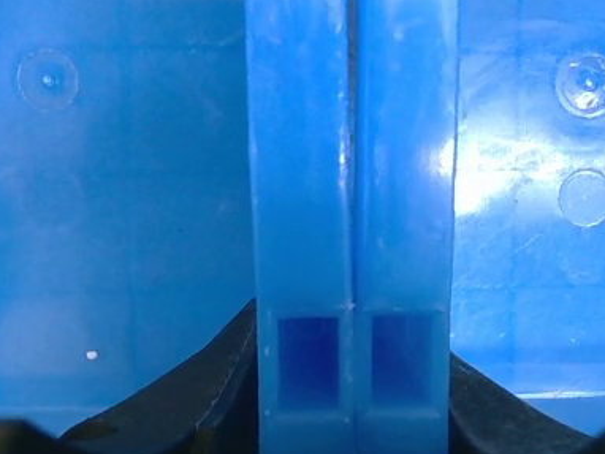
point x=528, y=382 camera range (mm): 185
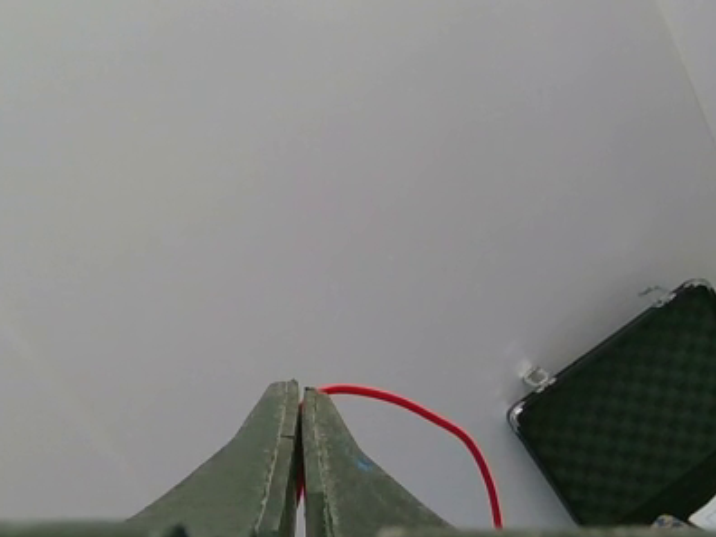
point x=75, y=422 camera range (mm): 671
